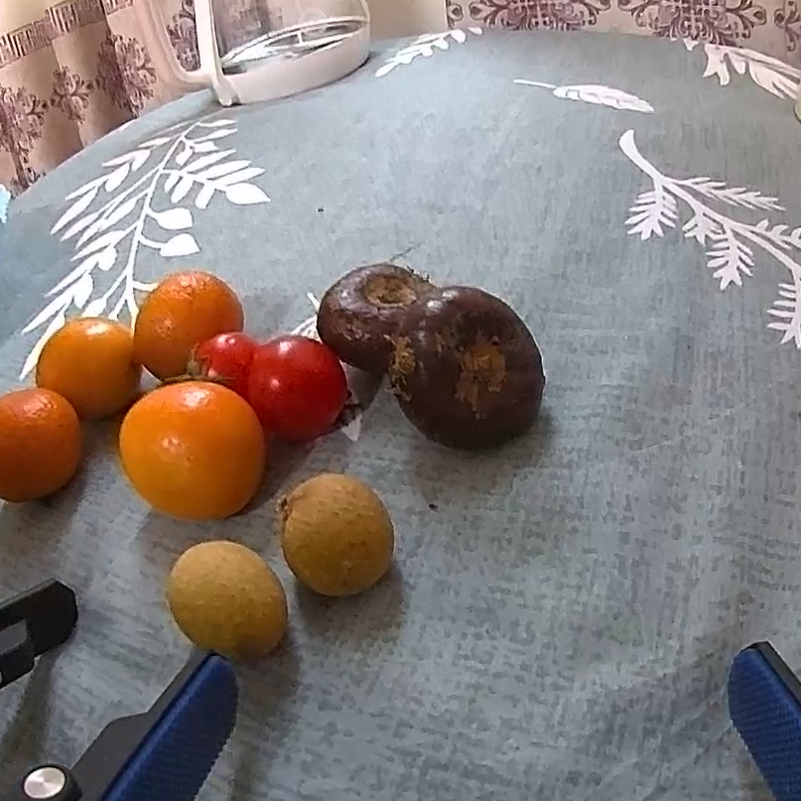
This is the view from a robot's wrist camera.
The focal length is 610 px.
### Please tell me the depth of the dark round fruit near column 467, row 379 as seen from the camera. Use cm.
about 15 cm

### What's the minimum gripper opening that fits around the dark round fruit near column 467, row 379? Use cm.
about 4 cm

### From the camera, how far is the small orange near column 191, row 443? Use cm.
about 14 cm

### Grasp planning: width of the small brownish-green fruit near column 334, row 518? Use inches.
about 1 in

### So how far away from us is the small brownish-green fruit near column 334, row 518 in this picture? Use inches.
about 5 in

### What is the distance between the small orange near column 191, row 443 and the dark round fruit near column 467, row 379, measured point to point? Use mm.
about 71 mm

